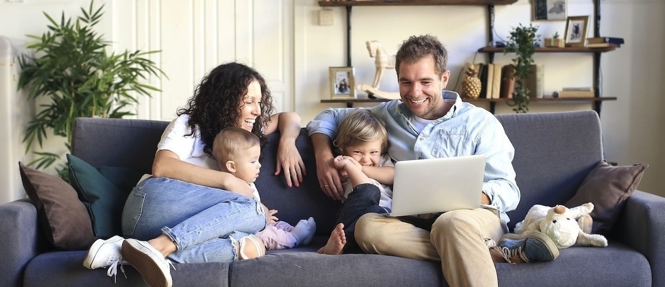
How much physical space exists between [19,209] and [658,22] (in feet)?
13.7

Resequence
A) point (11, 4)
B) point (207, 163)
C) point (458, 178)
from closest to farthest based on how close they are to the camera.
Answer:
point (458, 178) < point (207, 163) < point (11, 4)

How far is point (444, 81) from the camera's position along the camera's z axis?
2398 mm

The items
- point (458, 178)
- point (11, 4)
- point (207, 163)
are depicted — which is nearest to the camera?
point (458, 178)

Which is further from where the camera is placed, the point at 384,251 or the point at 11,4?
the point at 11,4

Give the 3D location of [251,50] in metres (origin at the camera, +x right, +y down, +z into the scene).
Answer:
(-0.57, -0.65, 4.52)

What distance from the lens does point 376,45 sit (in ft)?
14.1

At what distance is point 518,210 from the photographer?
2451mm

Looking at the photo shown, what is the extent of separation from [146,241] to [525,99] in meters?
3.14

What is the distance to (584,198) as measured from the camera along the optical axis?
2260 mm

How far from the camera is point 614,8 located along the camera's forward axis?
4469mm

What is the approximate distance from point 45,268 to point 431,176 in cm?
116

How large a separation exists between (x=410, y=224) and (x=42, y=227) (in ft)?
3.87

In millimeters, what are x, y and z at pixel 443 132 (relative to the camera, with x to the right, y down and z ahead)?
(400, -40, 2338)

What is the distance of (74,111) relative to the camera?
13.6ft

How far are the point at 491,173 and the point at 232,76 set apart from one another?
99cm

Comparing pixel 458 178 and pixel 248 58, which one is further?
pixel 248 58

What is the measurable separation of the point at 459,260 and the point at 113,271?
0.97 metres

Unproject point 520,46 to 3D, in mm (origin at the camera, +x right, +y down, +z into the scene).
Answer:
(1244, -639, 4281)

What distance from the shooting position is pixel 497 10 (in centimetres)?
448

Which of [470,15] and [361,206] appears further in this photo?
[470,15]

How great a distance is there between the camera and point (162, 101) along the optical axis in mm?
4531

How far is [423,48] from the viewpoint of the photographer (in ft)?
7.62
